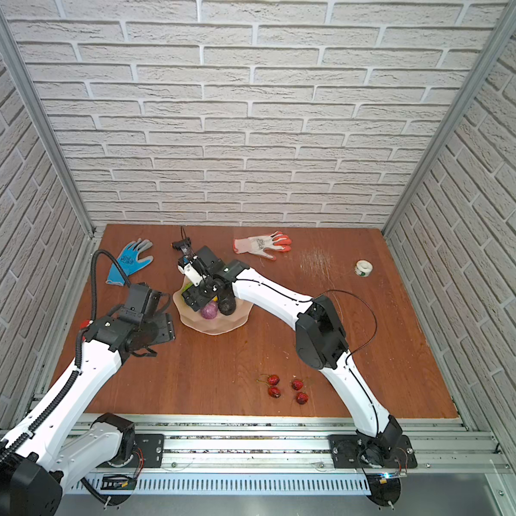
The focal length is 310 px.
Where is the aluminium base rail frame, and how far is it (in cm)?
(230, 455), 75.5 cm
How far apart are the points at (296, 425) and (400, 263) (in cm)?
75.8
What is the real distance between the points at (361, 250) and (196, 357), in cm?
74.6
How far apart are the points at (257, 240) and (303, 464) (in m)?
0.734
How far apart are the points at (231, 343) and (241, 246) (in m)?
0.397
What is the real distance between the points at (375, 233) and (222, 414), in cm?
91.9
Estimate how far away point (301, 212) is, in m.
1.231
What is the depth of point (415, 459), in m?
0.749
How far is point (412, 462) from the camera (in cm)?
74.6
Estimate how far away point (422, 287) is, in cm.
107.9
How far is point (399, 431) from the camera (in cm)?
67.3
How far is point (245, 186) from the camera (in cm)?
113.5
